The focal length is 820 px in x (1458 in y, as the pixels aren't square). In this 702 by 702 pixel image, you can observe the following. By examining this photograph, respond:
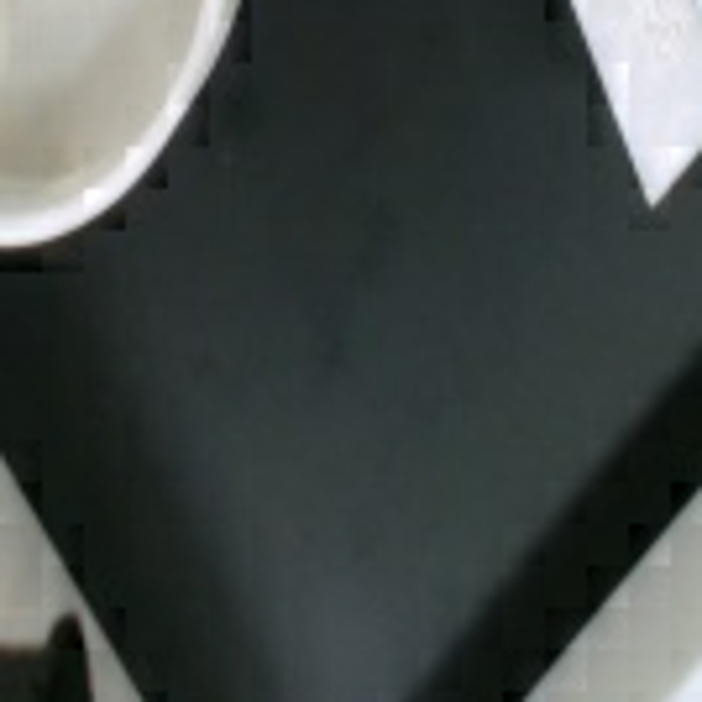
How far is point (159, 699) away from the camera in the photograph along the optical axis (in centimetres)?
22.0

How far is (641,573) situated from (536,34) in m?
0.082

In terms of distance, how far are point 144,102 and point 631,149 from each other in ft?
0.322

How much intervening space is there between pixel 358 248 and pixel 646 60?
2.81 inches

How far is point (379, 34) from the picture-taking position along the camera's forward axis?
186 mm

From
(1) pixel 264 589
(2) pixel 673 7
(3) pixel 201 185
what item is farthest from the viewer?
(1) pixel 264 589

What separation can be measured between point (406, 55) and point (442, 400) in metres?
0.049

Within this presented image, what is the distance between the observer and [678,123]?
154mm

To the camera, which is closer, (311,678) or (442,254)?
(442,254)

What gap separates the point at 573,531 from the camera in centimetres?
21.0

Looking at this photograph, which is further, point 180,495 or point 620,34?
point 180,495

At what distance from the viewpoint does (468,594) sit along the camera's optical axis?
0.703ft

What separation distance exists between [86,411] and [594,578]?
0.129 m

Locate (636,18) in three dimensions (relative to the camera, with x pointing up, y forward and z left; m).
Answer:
(0.035, 0.151, -0.053)

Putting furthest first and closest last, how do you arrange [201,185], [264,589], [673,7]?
[264,589] → [201,185] → [673,7]

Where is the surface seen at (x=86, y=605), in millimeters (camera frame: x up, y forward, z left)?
(-35, 212, 66)

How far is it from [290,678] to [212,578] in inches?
1.00

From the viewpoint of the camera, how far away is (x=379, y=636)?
217mm

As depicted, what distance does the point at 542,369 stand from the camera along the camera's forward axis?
20.2 centimetres

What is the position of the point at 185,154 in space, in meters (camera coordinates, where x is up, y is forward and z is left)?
(0.026, 0.192, 0.038)

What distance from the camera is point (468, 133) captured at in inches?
7.49

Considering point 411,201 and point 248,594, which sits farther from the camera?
point 248,594

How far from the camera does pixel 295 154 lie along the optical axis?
0.628ft
